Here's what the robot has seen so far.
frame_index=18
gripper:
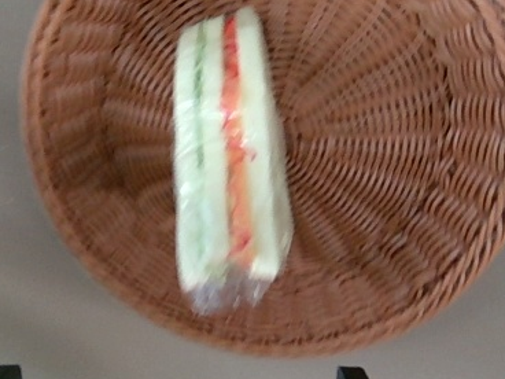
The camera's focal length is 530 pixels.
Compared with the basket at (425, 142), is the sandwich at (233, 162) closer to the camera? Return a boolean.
true

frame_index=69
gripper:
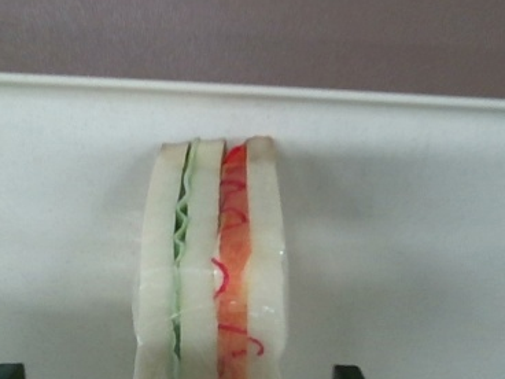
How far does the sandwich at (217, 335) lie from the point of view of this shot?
The range from the camera to the sandwich at (217, 335) is 15.6 centimetres.

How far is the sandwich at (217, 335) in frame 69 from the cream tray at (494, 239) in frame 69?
The straight-line distance between the sandwich at (217, 335) in frame 69 and the cream tray at (494, 239) in frame 69 is 14.0 centimetres.

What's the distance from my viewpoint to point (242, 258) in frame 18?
The distance between the lens and point (242, 258) in frame 18 is 25.3 centimetres.

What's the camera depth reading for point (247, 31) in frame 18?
The camera sees point (247, 31) in frame 18 at a depth of 28.5 centimetres.

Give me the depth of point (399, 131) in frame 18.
The photo places point (399, 131) in frame 18 at a depth of 33.5 centimetres.

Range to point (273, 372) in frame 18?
The estimated depth of point (273, 372) in frame 18 from the camera is 44.2 centimetres.

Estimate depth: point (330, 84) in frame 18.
Seen from the camera, point (330, 84) in frame 18 lies at a depth of 32.4 centimetres.

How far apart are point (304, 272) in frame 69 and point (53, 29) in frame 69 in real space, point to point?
Point (304, 272) in frame 69 and point (53, 29) in frame 69 sit about 14.5 centimetres from each other.

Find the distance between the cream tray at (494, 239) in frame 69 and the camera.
Judging by eye, the cream tray at (494, 239) in frame 69 is 23.4 centimetres from the camera.

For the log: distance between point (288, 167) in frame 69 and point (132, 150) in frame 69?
Point (288, 167) in frame 69 and point (132, 150) in frame 69 sit about 6.5 centimetres from each other.

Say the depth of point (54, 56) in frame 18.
Point (54, 56) in frame 18 appears at a camera distance of 30.3 centimetres.

